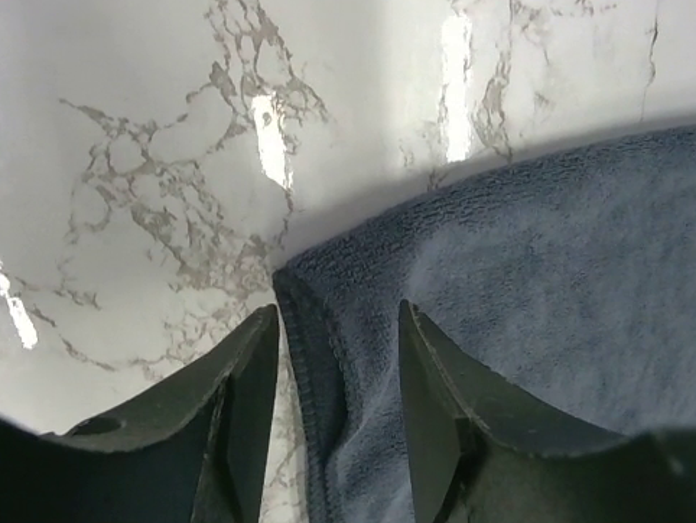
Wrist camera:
camera-nearest of the spot at 146,233 and the spot at 468,454 ... spot at 468,454
farther-by the spot at 670,210 vs the spot at 28,408 (centimeters) ... 8.2
lens-to-spot at 425,331 distance (centimeters) ... 11.9
distance from the spot at 468,454 to the spot at 526,23 (centimeters) ... 15.4
camera proximity the spot at 536,246 vs the spot at 526,23 ... spot at 526,23
